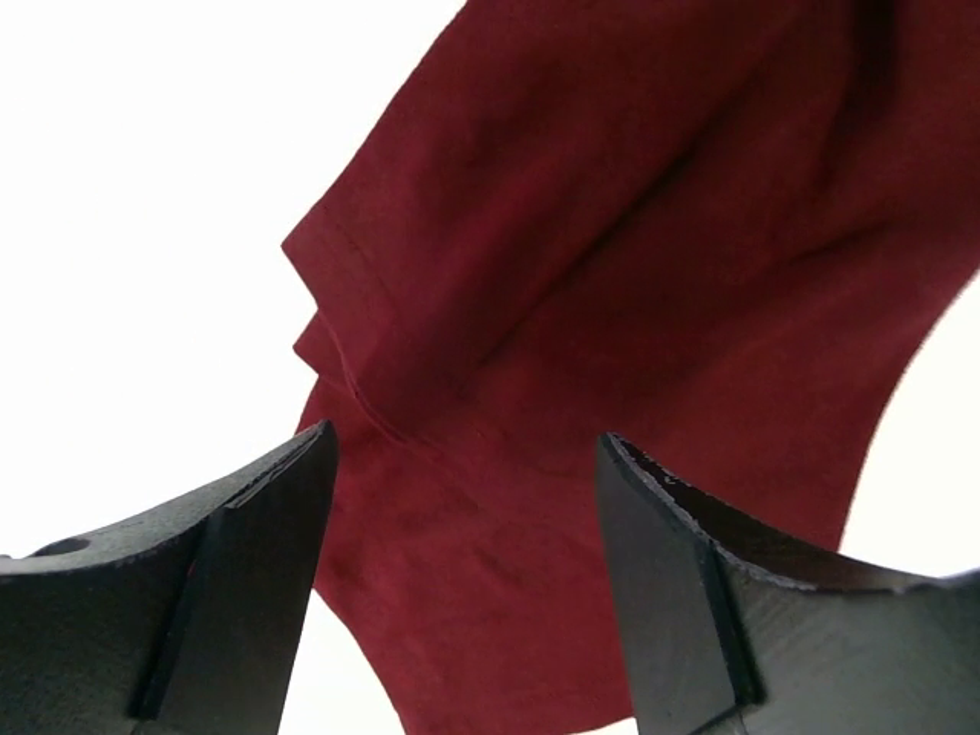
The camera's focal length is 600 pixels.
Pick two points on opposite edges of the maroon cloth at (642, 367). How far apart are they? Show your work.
Actual size ~ 17.3 cm
Edges: (314, 367), (904, 367)
Size in pixels = 904 - 314 = 590 px
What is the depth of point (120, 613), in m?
0.06
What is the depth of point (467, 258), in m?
0.16
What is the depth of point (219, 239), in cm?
18.6
